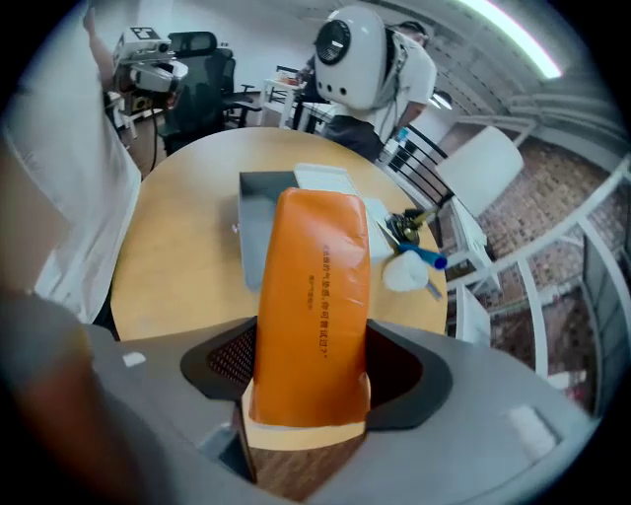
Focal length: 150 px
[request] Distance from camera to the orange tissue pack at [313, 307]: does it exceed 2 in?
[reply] yes
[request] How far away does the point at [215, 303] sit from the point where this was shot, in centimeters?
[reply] 21.2 cm
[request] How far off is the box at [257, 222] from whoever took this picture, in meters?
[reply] 0.310 m
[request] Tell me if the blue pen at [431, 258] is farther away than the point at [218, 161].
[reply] no
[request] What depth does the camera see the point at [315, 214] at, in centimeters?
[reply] 8.8 cm
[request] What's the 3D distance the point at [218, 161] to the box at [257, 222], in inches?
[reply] 10.6 in
